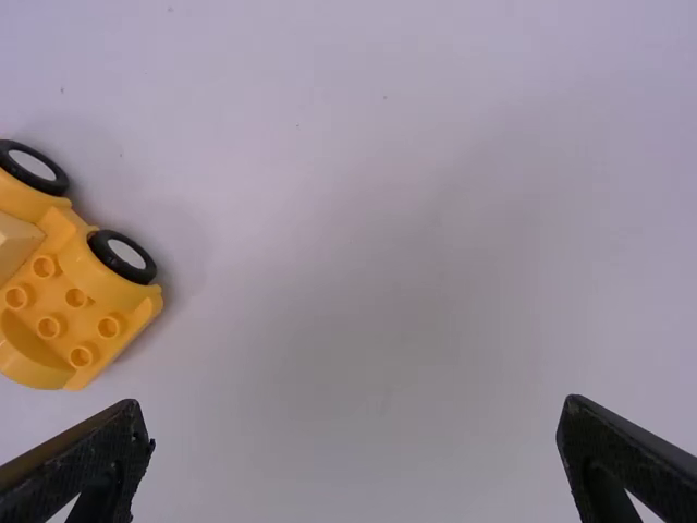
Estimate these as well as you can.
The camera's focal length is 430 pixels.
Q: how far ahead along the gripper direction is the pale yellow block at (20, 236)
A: 6.2 centimetres
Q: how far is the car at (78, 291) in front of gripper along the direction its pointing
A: 6.6 centimetres
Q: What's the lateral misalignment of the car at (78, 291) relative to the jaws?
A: 10.1 centimetres left
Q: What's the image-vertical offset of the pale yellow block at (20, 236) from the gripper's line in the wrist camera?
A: 1.9 centimetres up
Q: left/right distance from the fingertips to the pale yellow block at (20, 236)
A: 11.3 centimetres left
